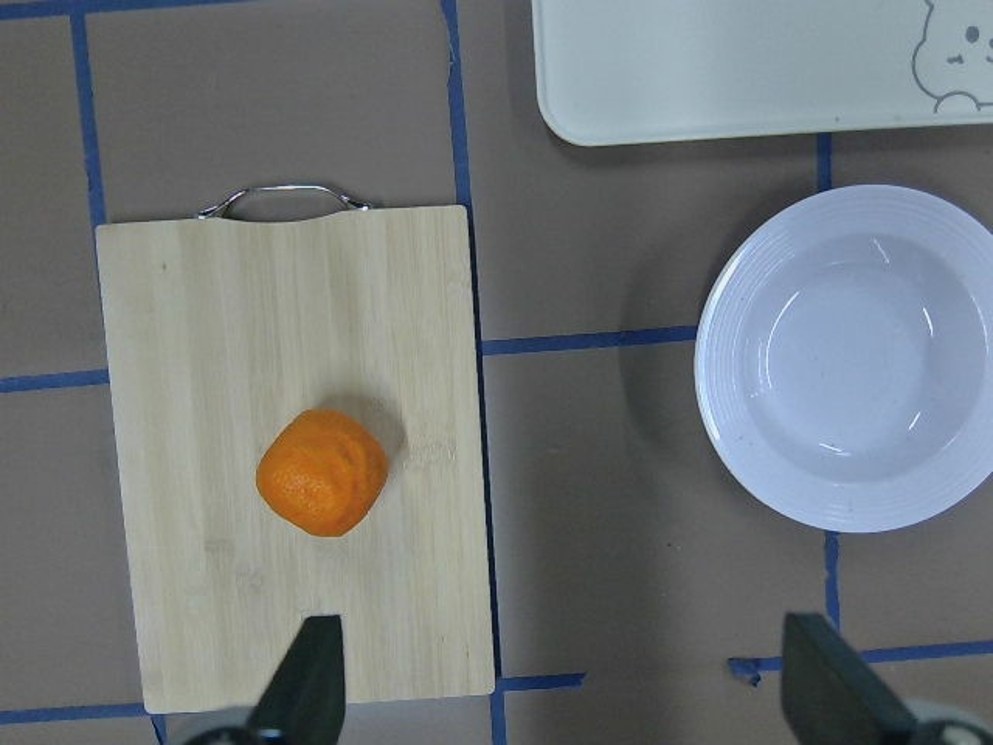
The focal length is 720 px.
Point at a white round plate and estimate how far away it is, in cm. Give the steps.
Pixel: (846, 387)
Edges: (844, 188), (844, 531)
Apparent span = 531 - 188 = 343 px
Physical span ~ 22.2 cm
Distance = focal length * physical span / apparent span = 720 * 22.2 / 343 = 46.6 cm
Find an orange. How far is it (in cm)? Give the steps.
Pixel: (321, 472)
Edges: (290, 522), (356, 422)
Apparent span = sqrt((356 - 290)**2 + (522 - 422)**2) = 120 px
Physical span ~ 7.1 cm
Distance = focal length * physical span / apparent span = 720 * 7.1 / 120 = 42.6 cm
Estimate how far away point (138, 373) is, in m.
0.466
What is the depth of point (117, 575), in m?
0.488
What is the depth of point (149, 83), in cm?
46.2
